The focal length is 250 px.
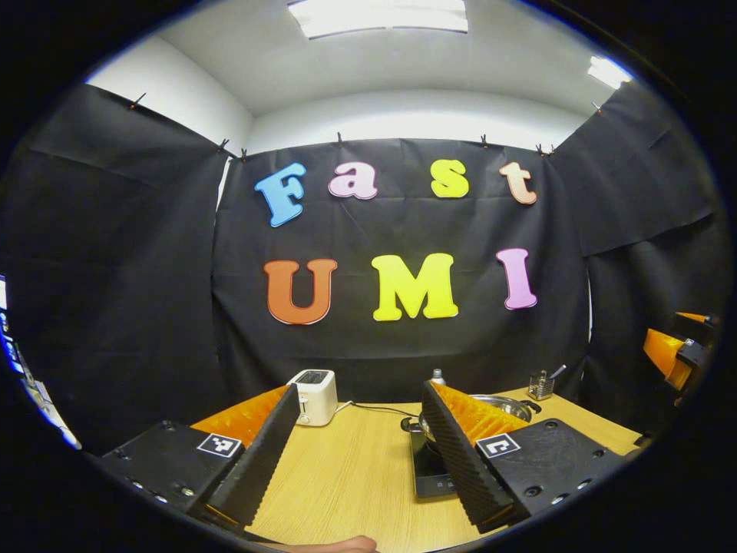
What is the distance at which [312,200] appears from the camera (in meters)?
1.086

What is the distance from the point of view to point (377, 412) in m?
0.721

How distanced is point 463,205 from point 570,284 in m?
0.713

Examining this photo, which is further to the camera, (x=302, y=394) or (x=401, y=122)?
(x=401, y=122)

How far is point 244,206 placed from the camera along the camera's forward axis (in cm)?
106.0

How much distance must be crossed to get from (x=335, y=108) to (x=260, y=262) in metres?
1.641

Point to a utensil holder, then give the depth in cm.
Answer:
(540, 384), 63.2 cm

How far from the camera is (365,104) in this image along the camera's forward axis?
1.469m

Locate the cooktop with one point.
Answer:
(429,470)

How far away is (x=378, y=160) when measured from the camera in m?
1.123

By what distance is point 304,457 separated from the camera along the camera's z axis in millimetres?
427

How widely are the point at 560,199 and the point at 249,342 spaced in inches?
70.77

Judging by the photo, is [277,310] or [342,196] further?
[342,196]

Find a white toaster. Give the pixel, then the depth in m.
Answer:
(314, 396), 0.601 m

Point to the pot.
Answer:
(506, 404)

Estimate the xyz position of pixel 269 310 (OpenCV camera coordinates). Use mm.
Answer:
(-427, 166, 991)

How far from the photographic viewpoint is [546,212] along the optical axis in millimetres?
989

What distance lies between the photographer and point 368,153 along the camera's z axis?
1132 millimetres

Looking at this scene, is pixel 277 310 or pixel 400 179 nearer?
pixel 277 310

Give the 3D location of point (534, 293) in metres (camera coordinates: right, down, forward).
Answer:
(0.764, 0.085, 0.939)

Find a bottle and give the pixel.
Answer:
[437,376]

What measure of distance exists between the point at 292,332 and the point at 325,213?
618mm
